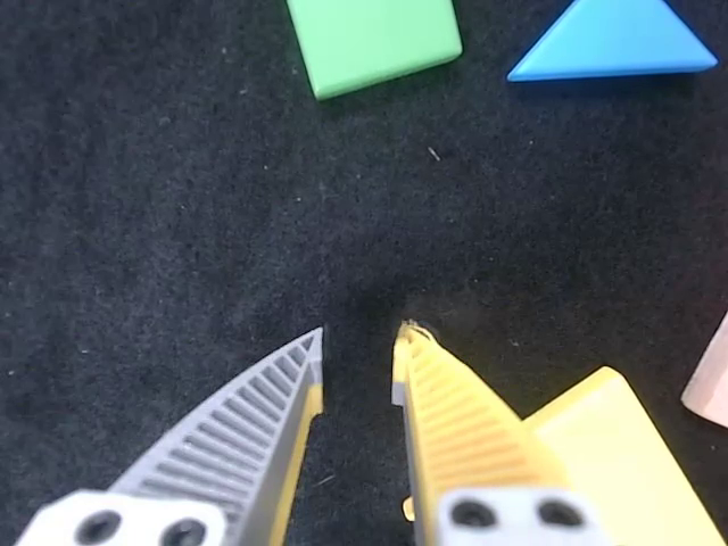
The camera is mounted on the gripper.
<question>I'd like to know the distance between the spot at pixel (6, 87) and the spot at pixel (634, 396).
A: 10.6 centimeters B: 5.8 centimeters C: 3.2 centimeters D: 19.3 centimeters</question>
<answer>D</answer>
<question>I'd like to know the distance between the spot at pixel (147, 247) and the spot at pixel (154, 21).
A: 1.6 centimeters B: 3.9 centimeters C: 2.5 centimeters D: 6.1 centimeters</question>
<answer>D</answer>
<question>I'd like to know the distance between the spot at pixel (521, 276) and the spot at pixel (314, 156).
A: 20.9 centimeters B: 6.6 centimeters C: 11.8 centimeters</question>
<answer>B</answer>
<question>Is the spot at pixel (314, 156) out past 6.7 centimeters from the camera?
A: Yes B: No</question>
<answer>A</answer>
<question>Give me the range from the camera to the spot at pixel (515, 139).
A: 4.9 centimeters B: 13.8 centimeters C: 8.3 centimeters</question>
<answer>B</answer>
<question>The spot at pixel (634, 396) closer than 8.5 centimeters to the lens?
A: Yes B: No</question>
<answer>B</answer>
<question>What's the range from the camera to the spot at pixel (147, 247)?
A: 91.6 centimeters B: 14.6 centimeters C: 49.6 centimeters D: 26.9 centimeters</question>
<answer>B</answer>
